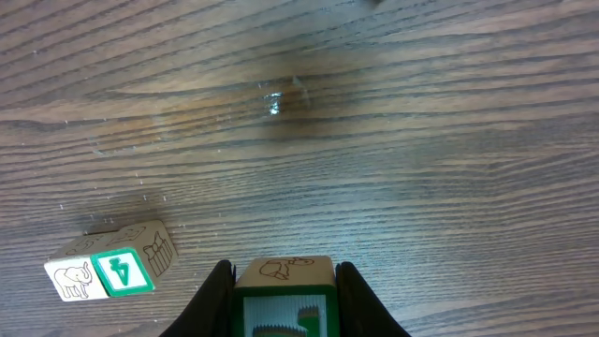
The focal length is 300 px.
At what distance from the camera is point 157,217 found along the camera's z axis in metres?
0.19

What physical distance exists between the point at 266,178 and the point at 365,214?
6.2 centimetres

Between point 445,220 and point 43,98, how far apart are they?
24.1cm

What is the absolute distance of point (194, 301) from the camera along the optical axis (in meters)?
0.07

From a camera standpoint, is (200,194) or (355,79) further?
(200,194)

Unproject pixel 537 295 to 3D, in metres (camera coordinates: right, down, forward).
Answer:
(0.148, 0.079, 0.185)

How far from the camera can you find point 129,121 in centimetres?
17.1

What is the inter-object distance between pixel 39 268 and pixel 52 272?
0.186ft

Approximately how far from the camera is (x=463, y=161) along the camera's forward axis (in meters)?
0.16

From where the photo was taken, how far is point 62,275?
0.17 m

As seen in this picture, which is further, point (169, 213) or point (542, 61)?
point (169, 213)

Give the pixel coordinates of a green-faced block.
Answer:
(284, 299)

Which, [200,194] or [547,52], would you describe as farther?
[200,194]

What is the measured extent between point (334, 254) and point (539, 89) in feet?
0.46

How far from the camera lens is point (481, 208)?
0.17 metres

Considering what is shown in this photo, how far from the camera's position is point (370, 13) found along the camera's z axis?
0.14 metres

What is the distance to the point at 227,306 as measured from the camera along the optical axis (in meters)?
0.07

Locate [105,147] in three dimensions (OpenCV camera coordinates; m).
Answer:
(-0.113, -0.012, 0.178)
